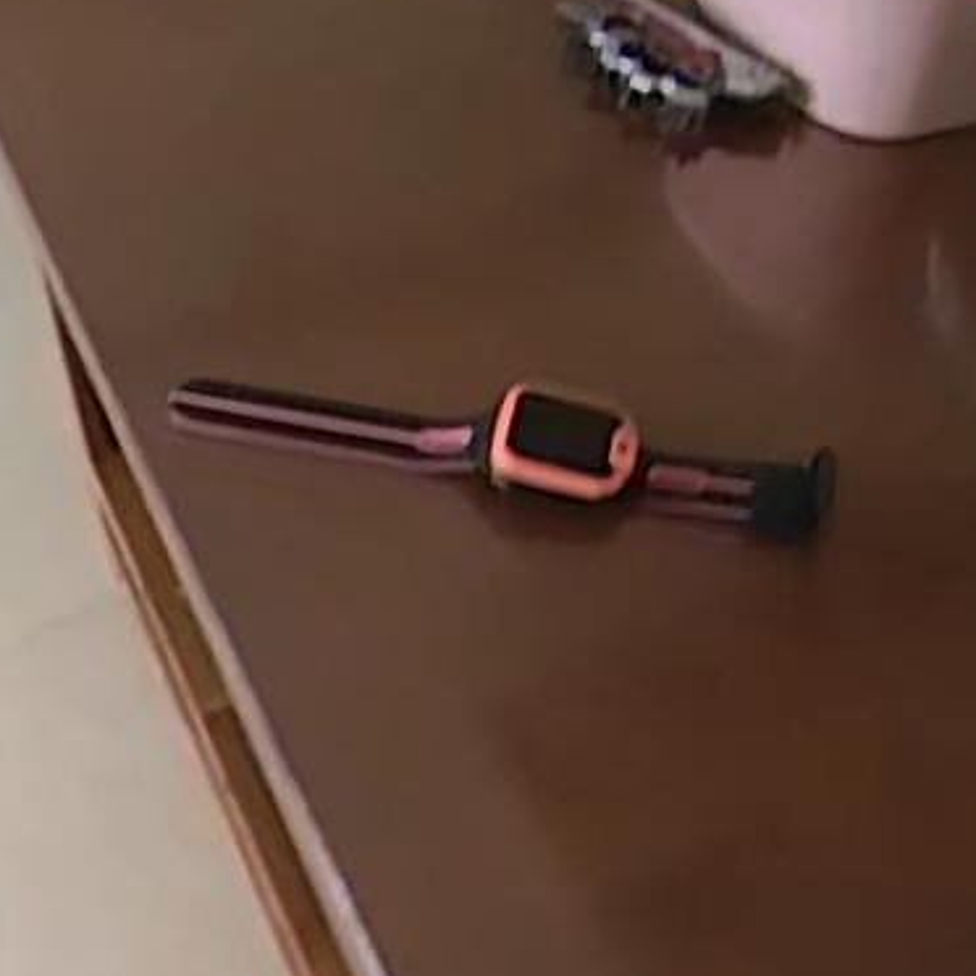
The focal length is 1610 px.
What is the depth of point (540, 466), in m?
0.514
